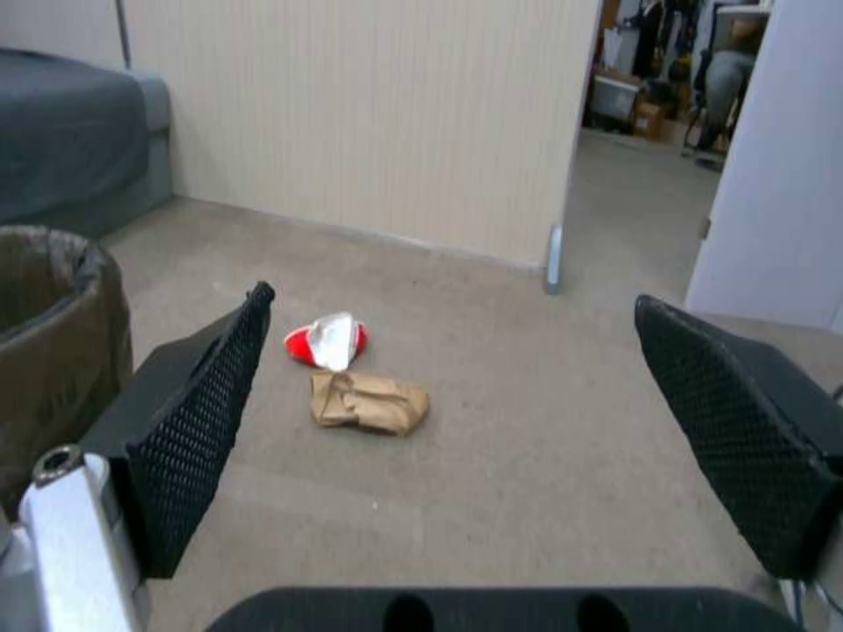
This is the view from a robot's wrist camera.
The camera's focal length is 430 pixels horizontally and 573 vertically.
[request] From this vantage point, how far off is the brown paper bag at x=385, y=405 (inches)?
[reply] 27.4 in
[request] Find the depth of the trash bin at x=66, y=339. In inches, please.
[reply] 15.1 in
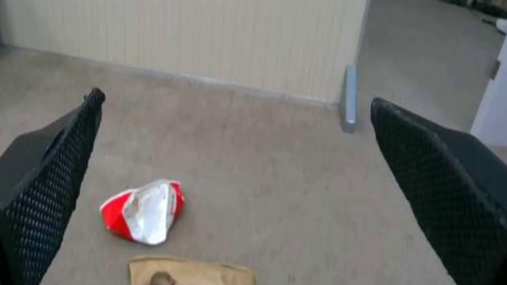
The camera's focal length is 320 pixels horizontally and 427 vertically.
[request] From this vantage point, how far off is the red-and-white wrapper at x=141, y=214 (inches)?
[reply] 22.8 in
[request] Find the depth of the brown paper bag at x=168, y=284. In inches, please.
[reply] 18.1 in
